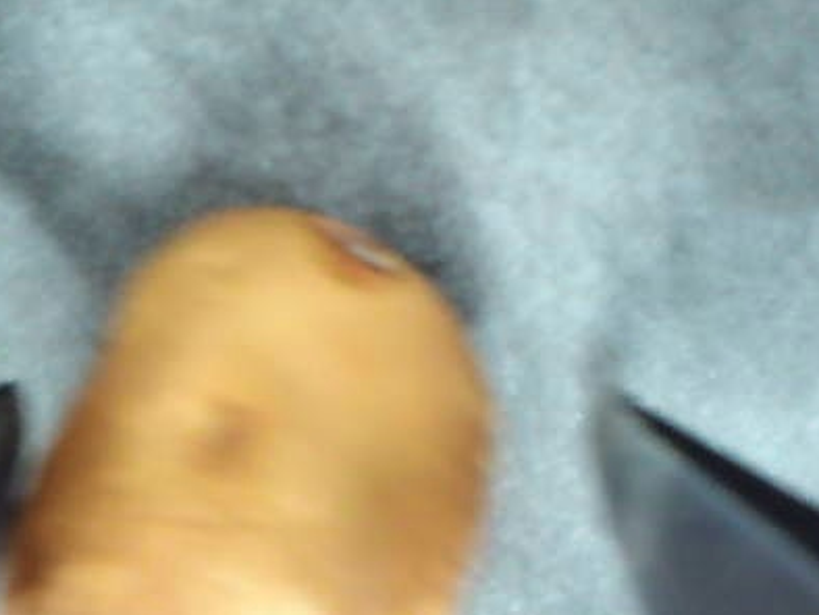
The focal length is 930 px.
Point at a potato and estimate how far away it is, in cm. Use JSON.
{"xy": [254, 456], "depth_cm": 10.4}
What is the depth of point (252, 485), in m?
0.103
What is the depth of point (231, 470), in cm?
10.4
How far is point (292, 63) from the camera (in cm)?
13.2
